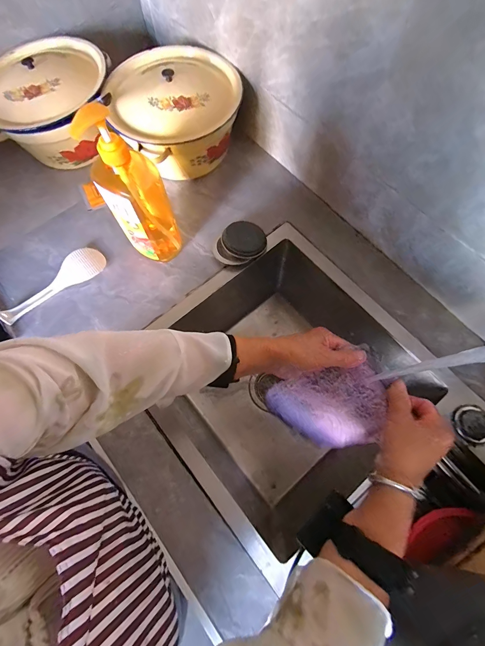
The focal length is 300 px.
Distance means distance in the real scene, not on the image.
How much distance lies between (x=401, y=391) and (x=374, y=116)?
0.379 m

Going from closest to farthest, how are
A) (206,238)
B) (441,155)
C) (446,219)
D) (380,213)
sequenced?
(441,155), (446,219), (380,213), (206,238)

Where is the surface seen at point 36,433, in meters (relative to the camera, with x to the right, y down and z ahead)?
(-0.161, 0.086, 0.233)

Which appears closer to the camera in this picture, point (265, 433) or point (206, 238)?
point (206, 238)

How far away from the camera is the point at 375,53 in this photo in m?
0.365

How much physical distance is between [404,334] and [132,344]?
17.77 inches

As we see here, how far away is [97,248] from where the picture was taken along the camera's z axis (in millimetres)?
562

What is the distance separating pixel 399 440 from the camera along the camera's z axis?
0.328 m

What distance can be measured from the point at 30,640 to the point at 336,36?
2.093 ft

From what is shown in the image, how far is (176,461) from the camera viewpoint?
1.495 ft

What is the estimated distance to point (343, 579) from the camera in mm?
265

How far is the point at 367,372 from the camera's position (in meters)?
0.384

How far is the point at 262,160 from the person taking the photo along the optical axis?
65.9 cm

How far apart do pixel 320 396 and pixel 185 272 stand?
0.323 m

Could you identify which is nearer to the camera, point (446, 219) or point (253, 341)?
point (253, 341)

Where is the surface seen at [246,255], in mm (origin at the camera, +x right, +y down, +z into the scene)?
(6, -125, 548)

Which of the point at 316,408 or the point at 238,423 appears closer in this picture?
the point at 316,408

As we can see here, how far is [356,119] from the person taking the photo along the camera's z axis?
1.458 feet

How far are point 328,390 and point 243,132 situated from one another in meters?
0.578

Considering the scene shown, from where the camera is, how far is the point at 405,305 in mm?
535

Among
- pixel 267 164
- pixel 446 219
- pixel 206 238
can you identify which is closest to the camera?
pixel 446 219

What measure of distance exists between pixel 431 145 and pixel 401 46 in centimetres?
11.7

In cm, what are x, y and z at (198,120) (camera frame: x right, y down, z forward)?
(-7.8, -35.5, 51.0)
